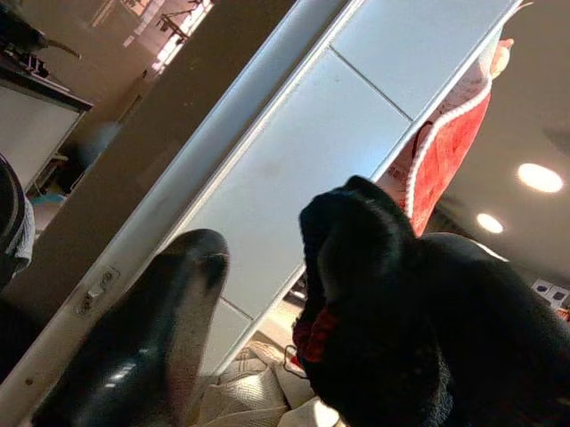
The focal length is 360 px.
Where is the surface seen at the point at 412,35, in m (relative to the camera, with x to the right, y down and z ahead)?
(0.134, -0.193, 0.387)

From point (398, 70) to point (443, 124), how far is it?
0.096 meters

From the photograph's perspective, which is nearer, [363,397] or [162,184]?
[363,397]

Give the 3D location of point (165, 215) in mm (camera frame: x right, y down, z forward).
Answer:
(-122, 2, 360)

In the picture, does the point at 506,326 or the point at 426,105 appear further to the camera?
the point at 426,105

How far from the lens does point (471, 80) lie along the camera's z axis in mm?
450

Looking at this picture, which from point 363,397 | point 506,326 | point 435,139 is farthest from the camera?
point 435,139

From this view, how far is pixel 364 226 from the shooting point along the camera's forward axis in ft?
0.281

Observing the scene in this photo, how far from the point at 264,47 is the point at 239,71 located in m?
0.057

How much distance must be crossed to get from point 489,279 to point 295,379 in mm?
360

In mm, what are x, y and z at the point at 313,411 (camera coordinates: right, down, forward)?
(24, 189, 344)

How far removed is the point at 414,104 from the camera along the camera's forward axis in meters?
0.398

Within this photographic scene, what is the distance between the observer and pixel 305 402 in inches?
13.96

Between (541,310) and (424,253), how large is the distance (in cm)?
2.5

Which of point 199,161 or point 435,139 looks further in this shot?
point 435,139

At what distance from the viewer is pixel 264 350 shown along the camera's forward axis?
455 millimetres

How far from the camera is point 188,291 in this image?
72 mm

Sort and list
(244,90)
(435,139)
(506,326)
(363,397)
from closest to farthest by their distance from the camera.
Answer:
1. (506,326)
2. (363,397)
3. (244,90)
4. (435,139)

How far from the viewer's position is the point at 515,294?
66mm

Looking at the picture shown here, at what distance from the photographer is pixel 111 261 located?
361mm

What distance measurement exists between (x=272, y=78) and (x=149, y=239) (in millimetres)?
202

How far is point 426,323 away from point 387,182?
391 millimetres

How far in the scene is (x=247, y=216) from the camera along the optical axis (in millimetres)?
378
